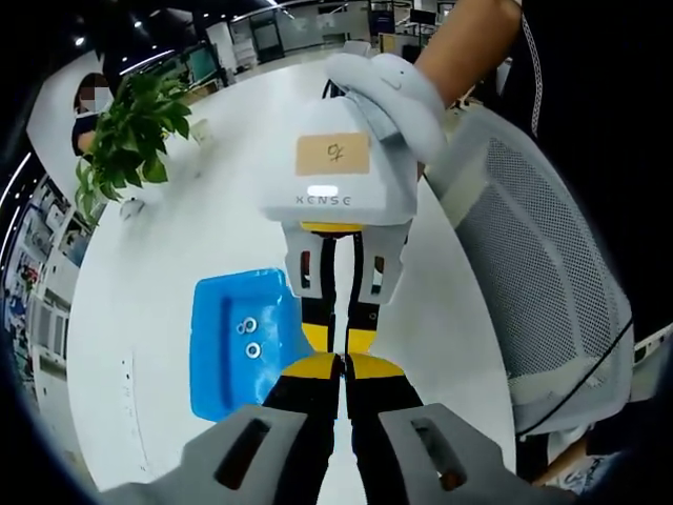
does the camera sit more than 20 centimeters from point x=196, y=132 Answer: yes
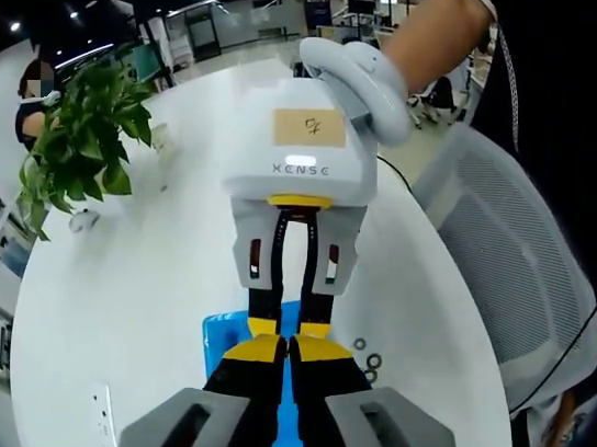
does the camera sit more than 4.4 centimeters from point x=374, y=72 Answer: yes
